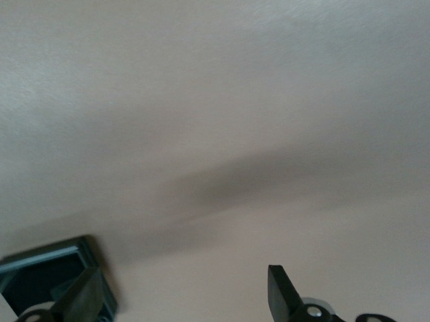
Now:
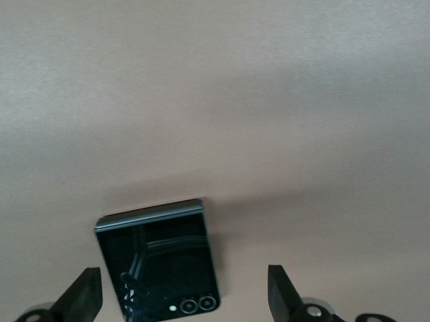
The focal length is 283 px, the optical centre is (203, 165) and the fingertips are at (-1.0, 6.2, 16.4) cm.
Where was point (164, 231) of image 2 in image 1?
[49, 270]
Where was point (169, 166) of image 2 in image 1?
[48, 212]
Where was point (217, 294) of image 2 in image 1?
[108, 313]
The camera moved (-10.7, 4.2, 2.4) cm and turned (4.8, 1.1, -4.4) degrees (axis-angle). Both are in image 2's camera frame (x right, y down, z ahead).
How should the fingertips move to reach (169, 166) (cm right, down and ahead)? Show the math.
Same point in image 1: (48, 212)
Lens distortion: small
Without the rotation = (48, 212) rotated by (-4.8, -1.1, 4.4) degrees = (34, 225)
Disparity in x = 34 − 169 = -135 px
Pixels from centre = 34 − 203 = -169 px
Depth = (focal length × move right − pixels from centre × move ahead) / disparity = (283 × (-10.7) − (-169) × 2.4) / (-135) = (-3028.1 − (-405.6)) / (-135) = -2622.5 / (-135) = 19.4 cm
Right of the camera = (x − centre x) × depth / focal length = (169 − 203) × 19.4 / 283 = -2.3 cm
Down from the camera = (y − centre y) × depth / focal length = (166 − 165) × 19.4 / 283 = 0.1 cm
From the fingertips = (right, down, depth) − fingertips = (-2.3, 0.1, 19.4) − (-1.0, 6.2, 16.4) = (-1.3, -6.1, 3.0) cm
Between the fingers? no
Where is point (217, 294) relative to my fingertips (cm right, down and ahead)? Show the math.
Same point in image 1: (108, 313)
Lens distortion: small
Without the rotation = (108, 313) rotated by (-4.8, -1.1, 4.4) degrees = (84, 337)
Disparity in x = 84 − 217 = -133 px
Pixels from centre = 84 − 203 = -119 px
Depth = (focal length × move right − pixels from centre × move ahead) / disparity = (283 × (-10.7) − (-119) × 2.4) / (-133) = (-3028.1 − (-285.6)) / (-133) = -2742.5 / (-133) = 20.6 cm
Right of the camera = (x − centre x) × depth / focal length = (217 − 203) × 20.6 / 283 = 1.0 cm
Down from the camera = (y − centre y) × depth / focal length = (294 − 165) × 20.6 / 283 = 9.4 cm
From the fingertips = (right, down, depth) − fingertips = (1.0, 9.4, 20.6) − (-1.0, 6.2, 16.4) = (2.0, 3.2, 4.2) cm
Between the fingers? no
